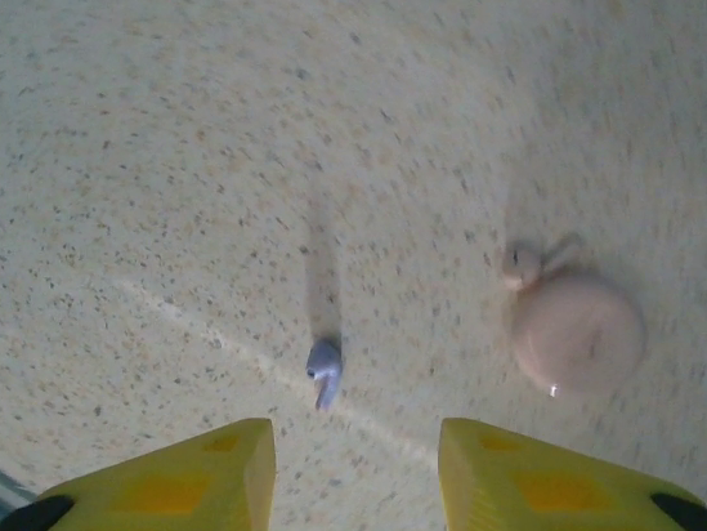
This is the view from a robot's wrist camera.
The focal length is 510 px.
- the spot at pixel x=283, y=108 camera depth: 21.3cm
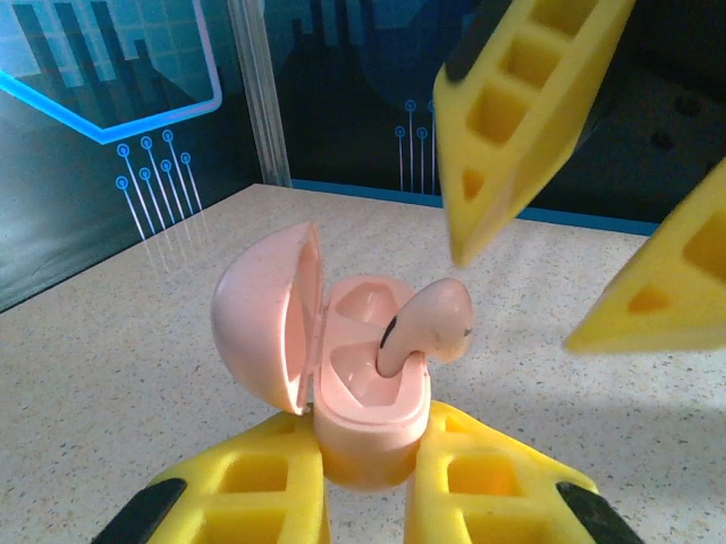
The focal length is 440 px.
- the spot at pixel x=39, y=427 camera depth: 34.4cm
